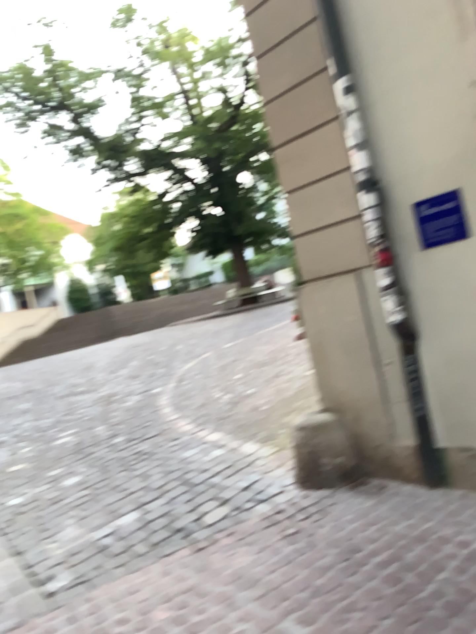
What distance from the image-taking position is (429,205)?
9.84 ft

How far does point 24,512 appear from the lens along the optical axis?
13.2 feet

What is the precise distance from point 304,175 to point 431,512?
2.24 metres

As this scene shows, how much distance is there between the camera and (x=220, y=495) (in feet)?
12.1

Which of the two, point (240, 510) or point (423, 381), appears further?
point (240, 510)

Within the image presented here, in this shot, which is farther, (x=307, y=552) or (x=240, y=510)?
(x=240, y=510)

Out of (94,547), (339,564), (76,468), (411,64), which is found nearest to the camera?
(339,564)

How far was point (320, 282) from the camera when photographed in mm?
3607

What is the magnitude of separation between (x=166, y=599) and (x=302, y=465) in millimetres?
1321

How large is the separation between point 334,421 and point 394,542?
108 cm

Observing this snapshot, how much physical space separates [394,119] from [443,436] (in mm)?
1917

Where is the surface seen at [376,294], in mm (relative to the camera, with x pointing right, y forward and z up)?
(875, 3299, 130)

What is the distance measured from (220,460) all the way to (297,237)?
1962 mm

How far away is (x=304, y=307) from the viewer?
3707 millimetres

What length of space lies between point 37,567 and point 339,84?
3428mm

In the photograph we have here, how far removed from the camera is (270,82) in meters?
3.60

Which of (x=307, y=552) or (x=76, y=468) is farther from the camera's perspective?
(x=76, y=468)

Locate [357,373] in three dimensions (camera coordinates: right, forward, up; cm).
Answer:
(80, 350, -40)

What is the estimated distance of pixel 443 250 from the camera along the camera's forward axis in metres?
2.98

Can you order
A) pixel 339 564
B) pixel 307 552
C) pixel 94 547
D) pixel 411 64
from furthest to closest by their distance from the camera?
pixel 94 547 → pixel 411 64 → pixel 307 552 → pixel 339 564

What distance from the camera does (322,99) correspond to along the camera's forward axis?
337 centimetres

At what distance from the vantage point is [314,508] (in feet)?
10.5

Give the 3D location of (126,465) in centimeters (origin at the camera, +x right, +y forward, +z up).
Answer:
(-101, 466, -135)
